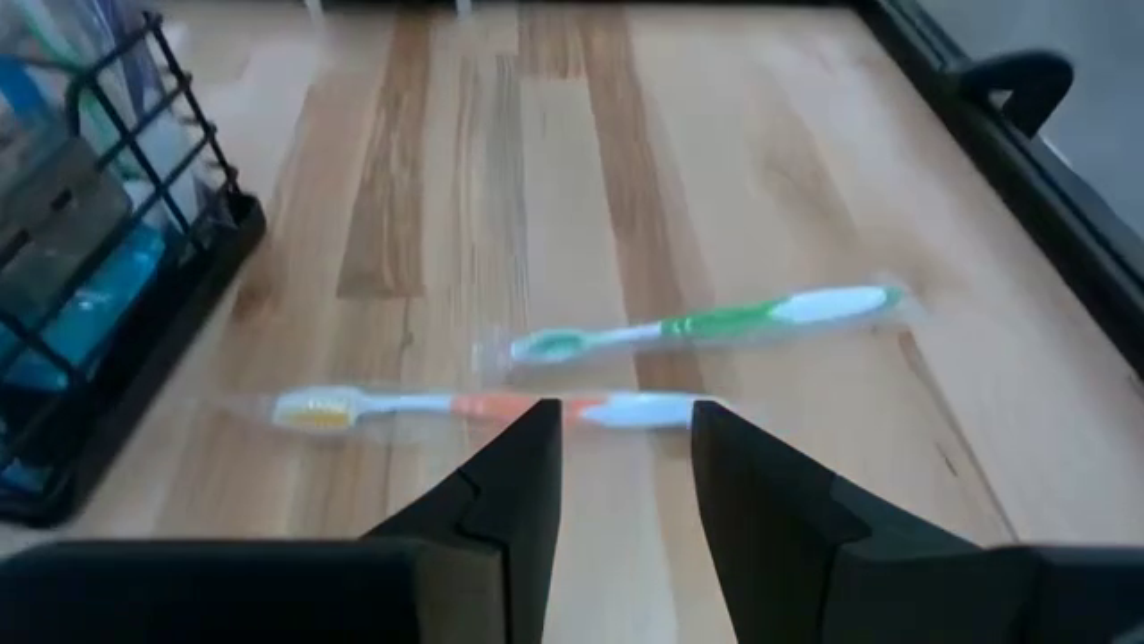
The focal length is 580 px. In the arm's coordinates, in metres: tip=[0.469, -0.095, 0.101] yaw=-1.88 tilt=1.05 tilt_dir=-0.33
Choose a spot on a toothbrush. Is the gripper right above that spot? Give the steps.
Toothbrush: at (815, 310)
Spot straight below the gripper: (585, 589)
Error right in the image: about 0.106 m
Error up in the image: about 0.120 m
Image right, in the arm's axes = (cos(yaw), sin(yaw)) = (cos(-1.88), sin(-1.88)) = (-0.304, -0.953)
Image up, in the arm's axes = (-sin(yaw), cos(yaw)) = (0.953, -0.304)
Move = error right * image right + error up * image up = 0.106 * (-0.304, -0.953) + 0.120 * (0.953, -0.304) = (0.082, -0.137) m
Target = tip + move = (0.469, -0.095) + (0.082, -0.137) = (0.551, -0.232) m
Length of the move = sqrt(0.082^2 + (-0.137)^2) = 0.160 m
Lined up (within 0.02 m)? 0.160 >= 0.02, so no
